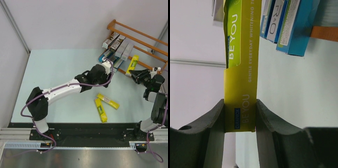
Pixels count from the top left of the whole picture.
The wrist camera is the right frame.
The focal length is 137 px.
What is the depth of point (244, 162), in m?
0.702
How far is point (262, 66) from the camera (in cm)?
53.4
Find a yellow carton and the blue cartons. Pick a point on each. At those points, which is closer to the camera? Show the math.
Yellow carton: at (241, 70), depth ≈ 11.8 cm
Blue cartons: at (292, 28), depth ≈ 23.8 cm
Compare the depths: 11.8 < 23.8
Closer to the camera: yellow carton
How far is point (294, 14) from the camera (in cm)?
23.5
